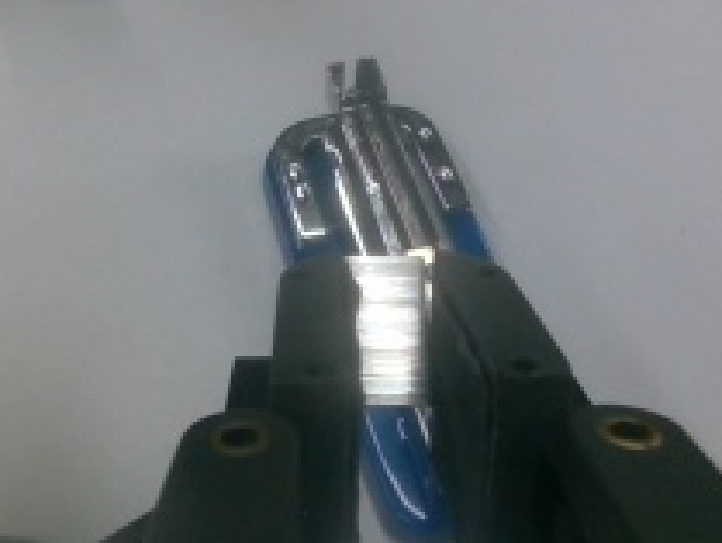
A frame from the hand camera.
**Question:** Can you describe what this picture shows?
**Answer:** A black gripper has hold of a shiny silver and blue metal object in front of a plain grey surface.

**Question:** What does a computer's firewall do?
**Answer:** Blocks unwanted network traffic

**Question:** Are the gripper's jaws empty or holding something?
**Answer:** The jaws are holding something.

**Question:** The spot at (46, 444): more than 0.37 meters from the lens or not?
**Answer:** Nope

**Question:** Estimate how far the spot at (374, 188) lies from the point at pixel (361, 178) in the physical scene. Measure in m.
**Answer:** 0.006 meters

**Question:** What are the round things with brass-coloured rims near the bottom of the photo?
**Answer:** Holes in the gripper's black parts

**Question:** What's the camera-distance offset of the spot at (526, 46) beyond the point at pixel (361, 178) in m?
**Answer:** 0.077 meters

